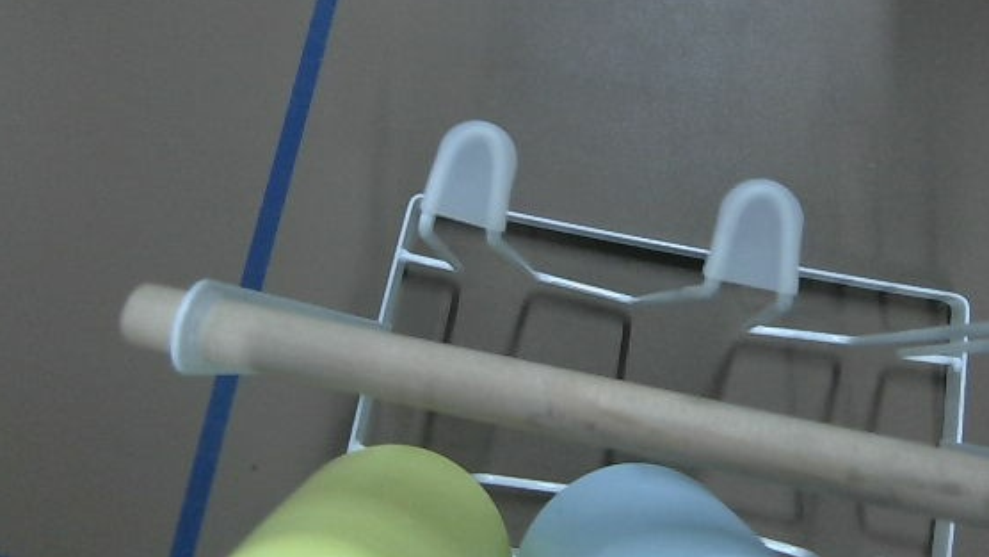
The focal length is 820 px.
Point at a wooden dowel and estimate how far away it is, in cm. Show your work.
Location: (344, 353)
Endpoints: (656, 457), (669, 392)
Size in pixels = √((669 − 656)² + (457 − 392)²) = 66 px
Physical size ≈ 1.3 cm
Distance from the camera = focal length × physical size / size in pixels = 820 × 1.3 / 66 = 16.2 cm
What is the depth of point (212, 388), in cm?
34.2
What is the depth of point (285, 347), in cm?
17.1
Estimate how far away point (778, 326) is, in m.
0.335
